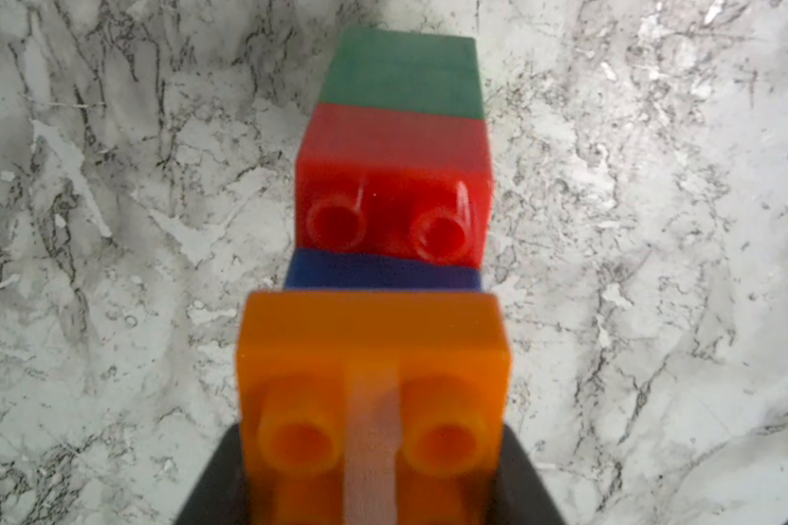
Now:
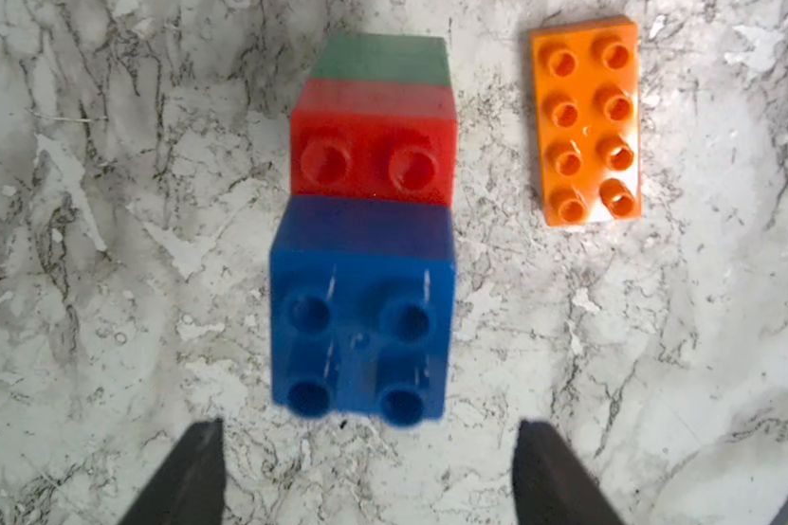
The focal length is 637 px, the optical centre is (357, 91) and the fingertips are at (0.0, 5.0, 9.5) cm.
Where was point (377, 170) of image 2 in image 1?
[397, 231]
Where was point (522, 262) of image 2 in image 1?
[549, 257]
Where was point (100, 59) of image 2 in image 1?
[93, 42]
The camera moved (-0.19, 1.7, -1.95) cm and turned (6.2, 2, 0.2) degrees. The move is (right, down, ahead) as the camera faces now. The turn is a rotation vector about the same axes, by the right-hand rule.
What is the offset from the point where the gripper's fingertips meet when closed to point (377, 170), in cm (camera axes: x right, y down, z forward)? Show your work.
Same point in image 1: (397, 231)
Lens distortion: small
With the camera's turn undone = (397, 231) rotated by (-6.2, -2, -0.2) degrees = (376, 305)
Parallax in y = 305 - 170 = 135 px
Pixels from centre = 305 - 91 = 214 px
Depth = (focal length * move down - pixels from centre * move ahead) / parallax = (637 * 1.7 - 214 * (-1.95)) / 135 = (1082.9 - (-417.3)) / 135 = 1500.2 / 135 = 11.1 cm
Right of the camera = (x - centre x) * depth / focal length = (377 - 357) * 11.1 / 637 = 0.3 cm
Down from the camera = (y - centre y) * depth / focal length = (170 - 91) * 11.1 / 637 = 1.4 cm
From the fingertips = (right, down, depth) - fingertips = (0.3, 1.4, 11.1) - (0.0, 5.0, 9.5) = (0.3, -3.6, 1.6) cm
Between the fingers? no
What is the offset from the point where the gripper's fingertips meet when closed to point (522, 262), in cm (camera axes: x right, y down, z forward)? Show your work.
Same point in image 1: (549, 257)
Lens distortion: small
With the camera's turn undone = (549, 257) rotated by (-6.2, -2, -0.2) degrees = (532, 330)
Parallax in y = 330 - 262 = 68 px
Pixels from centre = 330 - 91 = 239 px
Depth = (focal length * move down - pixels from centre * move ahead) / parallax = (637 * 1.7 - 239 * (-1.95)) / 68 = (1082.9 - (-466.05)) / 68 = 1548.95 / 68 = 22.8 cm
Right of the camera ~ 5.9 cm
Down from the camera ~ 5.7 cm
From the fingertips = (right, down, depth) - fingertips = (5.9, 5.7, 22.8) - (0.0, 5.0, 9.5) = (5.9, 0.7, 13.3) cm
Between the fingers? no
